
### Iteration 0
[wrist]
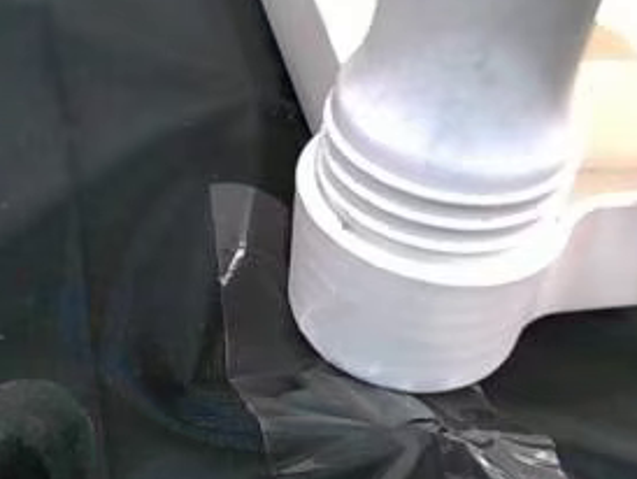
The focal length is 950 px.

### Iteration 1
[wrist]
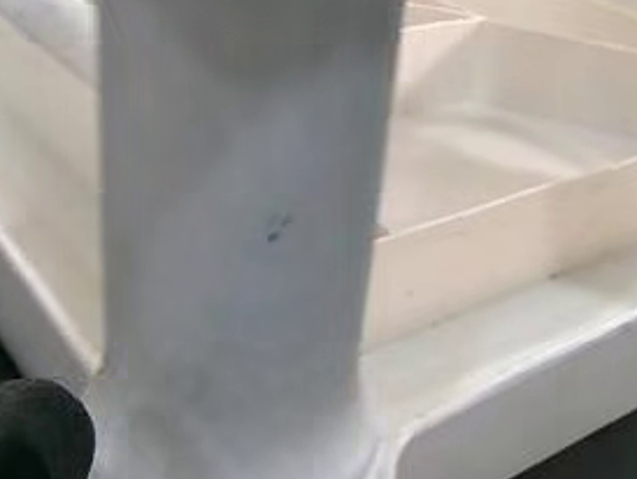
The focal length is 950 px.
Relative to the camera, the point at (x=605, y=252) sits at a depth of 27.2 centimetres.
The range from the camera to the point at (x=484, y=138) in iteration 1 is 35.2 centimetres.
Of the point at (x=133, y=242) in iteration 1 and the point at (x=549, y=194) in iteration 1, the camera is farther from the point at (x=549, y=194) in iteration 1.
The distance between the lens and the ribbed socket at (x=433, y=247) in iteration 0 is 15.6 centimetres.
